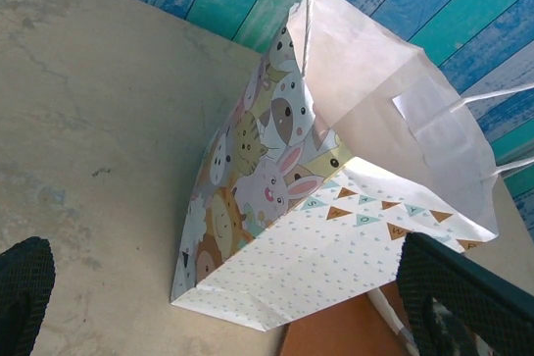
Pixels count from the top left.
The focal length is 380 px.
Question: How far forward must the end effector still travel before its fingertips draw even with the paper bag located at (x=339, y=181)?
a. 40 millimeters
b. 111 millimeters
c. 186 millimeters
d. 66 millimeters
Answer: b

Question: Where is the paper bag located at (x=339, y=181) left-right relative to the gripper fingers, and how far?
a. right: 66 millimeters
b. left: 66 millimeters
Answer: a

